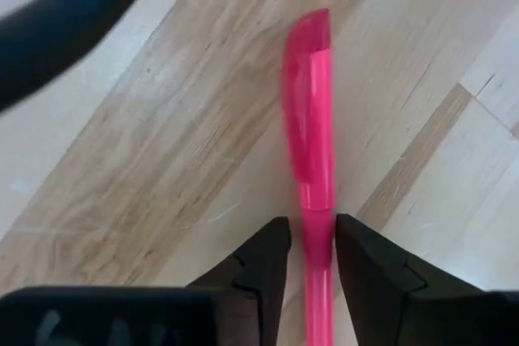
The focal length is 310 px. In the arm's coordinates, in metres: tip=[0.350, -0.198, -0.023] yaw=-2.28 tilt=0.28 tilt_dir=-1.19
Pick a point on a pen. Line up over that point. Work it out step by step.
Pen: pixel (310, 144)
Spot straight below the gripper: (312, 229)
Gap right in the picture ≈ -0.005 m
Gap up in the picture ≈ 0.030 m
Picture right, in the arm's axes = (cos(yaw), sin(yaw)) = (cos(-2.28), sin(-2.28)) = (-0.651, -0.759)
Picture up, in the arm's axes = (-sin(yaw), cos(yaw)) = (0.759, -0.651)
Move = gap right * picture right + gap up * picture up = -0.005 * (-0.651, -0.759) + 0.030 * (0.759, -0.651) = (0.026, -0.016) m
Target = tip + move = (0.350, -0.198) + (0.026, -0.016) = (0.376, -0.214) m
Length of the move = sqrt(0.026^2 + (-0.016)^2) = 0.031 m
Lined up before moving (within 0.02 m)? 0.031 >= 0.02, so no
